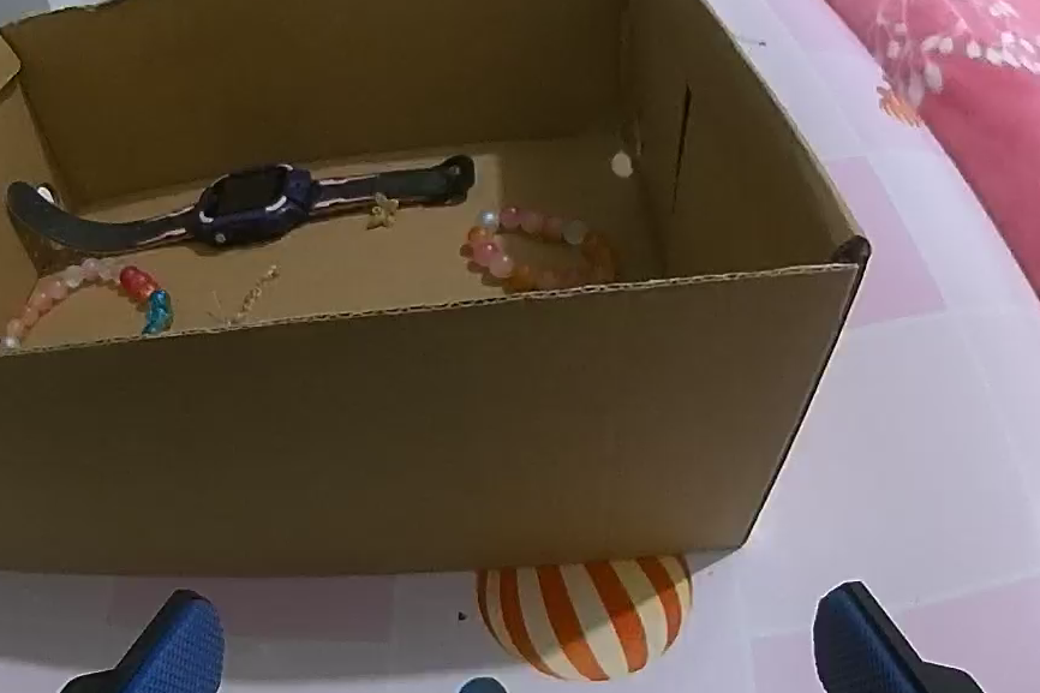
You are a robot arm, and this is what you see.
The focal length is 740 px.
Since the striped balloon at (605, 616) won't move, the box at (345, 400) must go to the right in the image to meet it.
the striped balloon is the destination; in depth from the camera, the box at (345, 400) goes farther
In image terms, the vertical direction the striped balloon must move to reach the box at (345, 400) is up.
